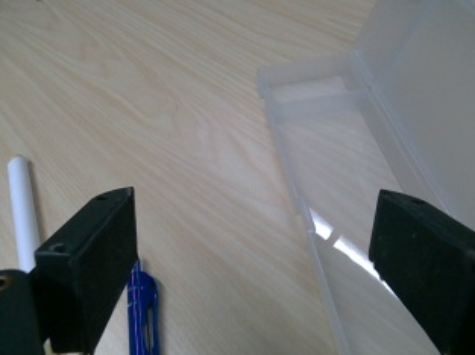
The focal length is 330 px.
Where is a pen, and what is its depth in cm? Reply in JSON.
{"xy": [144, 314], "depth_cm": 16.8}
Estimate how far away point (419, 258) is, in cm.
7.9
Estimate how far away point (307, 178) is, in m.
0.215
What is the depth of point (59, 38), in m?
0.337
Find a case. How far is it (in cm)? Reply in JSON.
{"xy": [386, 152], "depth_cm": 21.9}
